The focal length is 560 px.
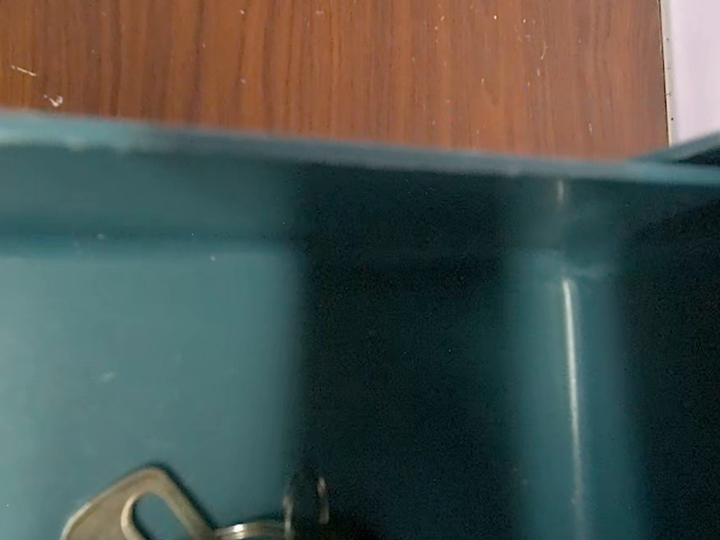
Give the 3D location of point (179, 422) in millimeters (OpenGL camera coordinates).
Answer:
(-34, -26, -99)

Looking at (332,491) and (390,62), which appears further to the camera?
(390,62)

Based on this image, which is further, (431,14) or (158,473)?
(431,14)

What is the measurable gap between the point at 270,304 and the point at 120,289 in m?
0.031

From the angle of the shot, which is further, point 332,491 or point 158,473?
point 332,491

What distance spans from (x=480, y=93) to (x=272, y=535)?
1.281 ft

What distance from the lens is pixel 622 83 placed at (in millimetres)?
554

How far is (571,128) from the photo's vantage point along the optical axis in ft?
1.676

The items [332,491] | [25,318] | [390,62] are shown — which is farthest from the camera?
[390,62]

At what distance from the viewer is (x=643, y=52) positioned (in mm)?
574

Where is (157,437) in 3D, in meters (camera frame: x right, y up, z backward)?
(-0.037, -0.029, -0.096)

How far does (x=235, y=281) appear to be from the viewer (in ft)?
0.338

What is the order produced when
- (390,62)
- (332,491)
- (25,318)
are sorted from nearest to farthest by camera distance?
(25,318)
(332,491)
(390,62)

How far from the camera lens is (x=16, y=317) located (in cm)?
7.9

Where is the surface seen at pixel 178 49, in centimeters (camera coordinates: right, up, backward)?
(-9.5, 10.7, -27.6)

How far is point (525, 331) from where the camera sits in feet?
0.462

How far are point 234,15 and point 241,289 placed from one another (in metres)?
0.244

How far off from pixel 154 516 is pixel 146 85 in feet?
0.729

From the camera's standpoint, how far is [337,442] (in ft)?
0.388

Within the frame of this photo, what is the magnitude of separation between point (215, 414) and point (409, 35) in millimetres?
345

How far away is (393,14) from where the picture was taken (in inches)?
15.15

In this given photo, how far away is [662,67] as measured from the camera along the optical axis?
58.2 cm
